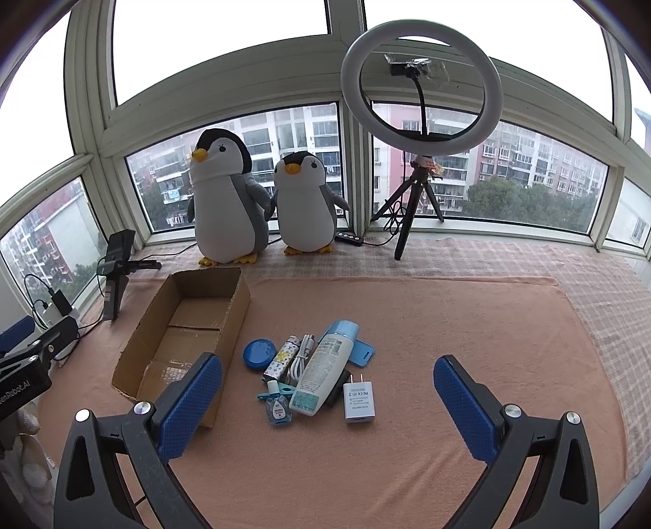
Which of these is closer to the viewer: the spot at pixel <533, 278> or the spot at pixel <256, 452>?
The spot at pixel <256, 452>.
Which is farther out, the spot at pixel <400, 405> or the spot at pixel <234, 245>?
The spot at pixel <234, 245>.
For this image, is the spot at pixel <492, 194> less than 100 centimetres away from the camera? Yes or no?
Yes.
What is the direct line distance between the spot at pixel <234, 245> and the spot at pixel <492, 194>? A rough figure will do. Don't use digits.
Sixty-six centimetres.
